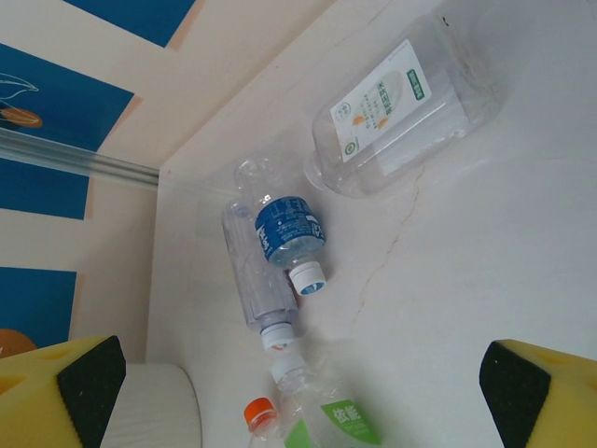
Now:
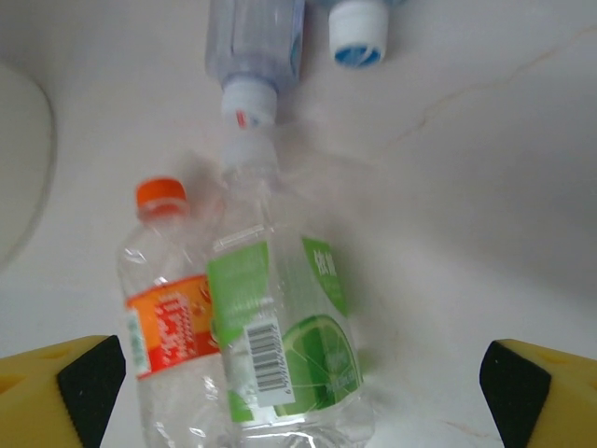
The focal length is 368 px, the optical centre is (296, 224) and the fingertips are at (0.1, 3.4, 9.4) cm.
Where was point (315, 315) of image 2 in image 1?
out of view
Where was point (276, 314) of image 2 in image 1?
out of view
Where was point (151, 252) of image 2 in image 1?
out of view
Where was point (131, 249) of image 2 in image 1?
out of view
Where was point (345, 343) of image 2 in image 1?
out of view
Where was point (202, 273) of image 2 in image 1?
out of view
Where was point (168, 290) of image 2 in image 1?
out of view
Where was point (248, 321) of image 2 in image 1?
out of view
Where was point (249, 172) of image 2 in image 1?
[292, 375]
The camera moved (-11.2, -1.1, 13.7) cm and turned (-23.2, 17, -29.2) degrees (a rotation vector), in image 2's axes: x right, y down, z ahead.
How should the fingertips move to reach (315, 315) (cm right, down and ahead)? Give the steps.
Match in image 1: out of view, so can't triangulate
Estimated depth ≈ 15.5 cm
Right of the camera = (x - centre x) * depth / focal length = (315 - 296) * 15.5 / 368 = 0.8 cm
Down from the camera = (y - centre y) * depth / focal length = (315 - 224) * 15.5 / 368 = 3.8 cm
From the fingertips = (right, down, depth) - fingertips = (0.8, 3.8, 15.5) - (0.1, 3.4, 9.4) = (0.7, 0.4, 6.1) cm
If I closed now, would that point be between the fingertips? no
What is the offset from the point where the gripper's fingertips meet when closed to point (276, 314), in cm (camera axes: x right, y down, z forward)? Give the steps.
Match in image 1: out of view, so can't triangulate
Estimated depth ≈ 15.3 cm
Right of the camera = (x - centre x) * depth / focal length = (276 - 296) * 15.3 / 368 = -0.8 cm
Down from the camera = (y - centre y) * depth / focal length = (314 - 224) * 15.3 / 368 = 3.7 cm
From the fingertips = (right, down, depth) - fingertips = (-0.8, 3.7, 15.3) - (0.1, 3.4, 9.4) = (-0.9, 0.3, 5.9) cm
If I closed now, would that point be between the fingertips? no
